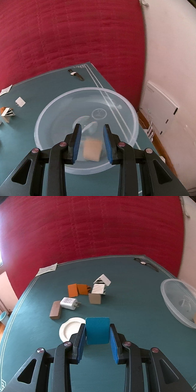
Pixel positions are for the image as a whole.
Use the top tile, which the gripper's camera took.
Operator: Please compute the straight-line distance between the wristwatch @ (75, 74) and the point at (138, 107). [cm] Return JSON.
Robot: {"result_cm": 85}
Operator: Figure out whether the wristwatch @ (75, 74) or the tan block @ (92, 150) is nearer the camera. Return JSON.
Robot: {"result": "tan block"}
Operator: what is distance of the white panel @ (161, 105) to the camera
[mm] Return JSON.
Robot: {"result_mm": 641}
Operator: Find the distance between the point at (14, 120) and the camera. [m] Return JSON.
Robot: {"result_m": 0.22}
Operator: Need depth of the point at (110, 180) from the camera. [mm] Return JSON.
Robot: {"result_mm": 109}
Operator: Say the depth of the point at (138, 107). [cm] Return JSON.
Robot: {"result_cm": 101}
